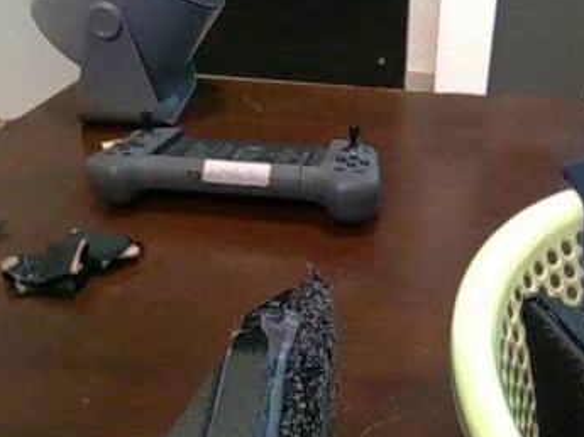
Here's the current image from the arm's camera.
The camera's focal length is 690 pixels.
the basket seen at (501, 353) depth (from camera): 0.229 m
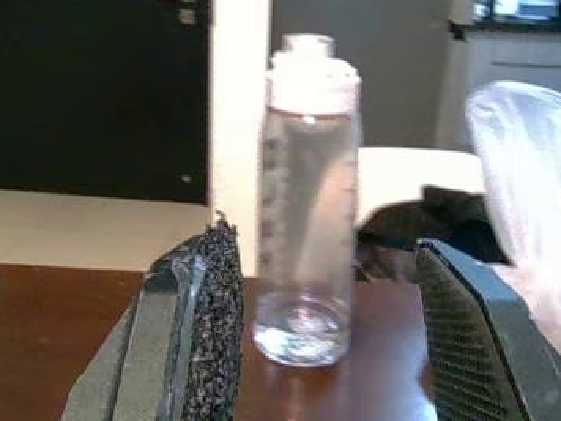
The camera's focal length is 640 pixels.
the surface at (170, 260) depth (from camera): 0.092 m
